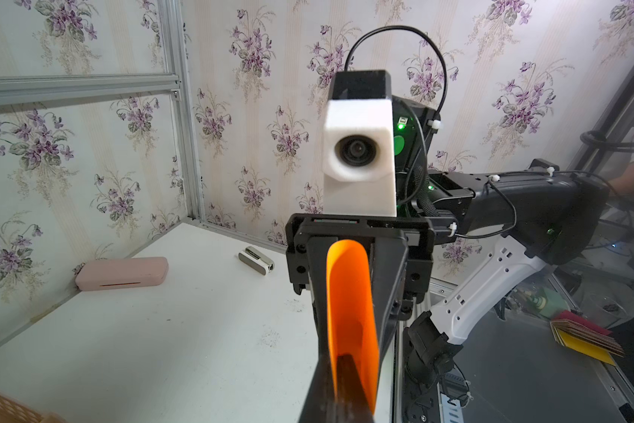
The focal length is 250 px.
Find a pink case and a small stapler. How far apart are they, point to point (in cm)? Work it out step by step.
Pink case: pixel (121, 273), depth ≈ 58.4 cm
Small stapler: pixel (256, 260), depth ≈ 70.5 cm
Difference across the image ≈ 27.4 cm
Depth difference = 70.5 - 58.4 = 12.1 cm
Total distance = sqrt(difference across the image^2 + depth difference^2) = sqrt(27.4^2 + 12.1^2) = 30.0 cm
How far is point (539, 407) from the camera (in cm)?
53.6
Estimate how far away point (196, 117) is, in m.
0.76
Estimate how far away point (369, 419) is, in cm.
6.4
